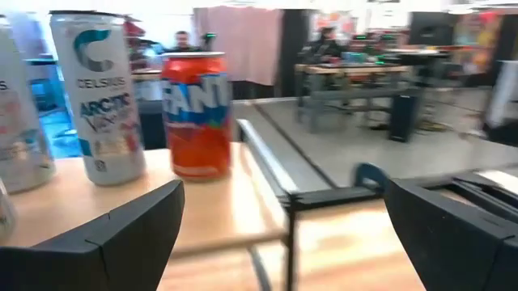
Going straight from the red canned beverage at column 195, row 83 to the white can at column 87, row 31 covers 9.2 centimeters.
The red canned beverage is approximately 6.4 centimeters in width.
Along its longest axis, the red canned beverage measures 12.1 centimeters.
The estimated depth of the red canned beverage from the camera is 23.6 centimeters.
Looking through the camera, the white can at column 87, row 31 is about 20.7 centimeters away.
